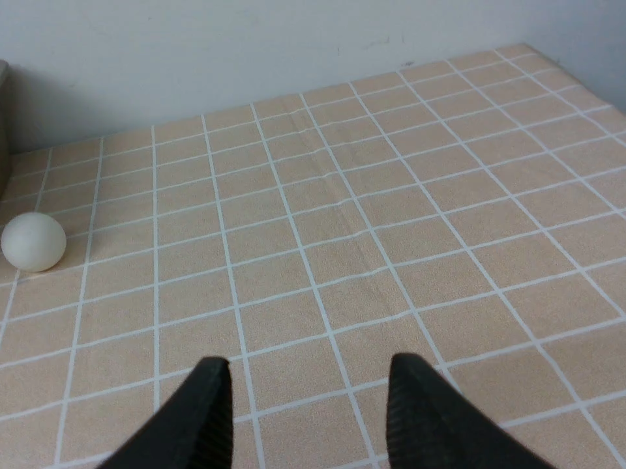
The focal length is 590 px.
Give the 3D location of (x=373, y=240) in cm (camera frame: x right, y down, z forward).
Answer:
(3.9, 0.4, 38.4)

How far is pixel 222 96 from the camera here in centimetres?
57.2

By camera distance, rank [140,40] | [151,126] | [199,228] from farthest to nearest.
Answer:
[151,126], [140,40], [199,228]

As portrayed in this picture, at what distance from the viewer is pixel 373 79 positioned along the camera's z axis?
0.58m

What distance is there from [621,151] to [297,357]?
281 millimetres

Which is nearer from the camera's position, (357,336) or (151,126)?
(357,336)

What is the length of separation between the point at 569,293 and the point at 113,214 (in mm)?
320

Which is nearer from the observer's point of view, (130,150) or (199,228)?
(199,228)

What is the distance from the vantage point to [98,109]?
0.56m

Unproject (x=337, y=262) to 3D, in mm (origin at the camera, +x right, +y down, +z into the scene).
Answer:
(15, 18, 371)

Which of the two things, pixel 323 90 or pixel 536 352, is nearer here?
pixel 536 352

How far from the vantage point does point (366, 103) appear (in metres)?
0.54

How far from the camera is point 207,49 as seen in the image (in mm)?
544

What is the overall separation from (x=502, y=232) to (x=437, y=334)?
96mm

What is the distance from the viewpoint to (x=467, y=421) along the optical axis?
3.51 inches

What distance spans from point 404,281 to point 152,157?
273 millimetres

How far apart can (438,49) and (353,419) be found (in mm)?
421

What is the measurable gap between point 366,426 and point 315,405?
0.090ft

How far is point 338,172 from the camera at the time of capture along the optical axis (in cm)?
45.5

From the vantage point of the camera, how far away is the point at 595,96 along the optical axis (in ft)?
1.62

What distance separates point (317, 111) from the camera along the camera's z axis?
1.783 feet

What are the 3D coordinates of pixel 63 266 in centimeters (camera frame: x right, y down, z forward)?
(-17.3, 2.2, 40.5)

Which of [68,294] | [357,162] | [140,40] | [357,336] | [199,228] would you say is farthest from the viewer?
[140,40]
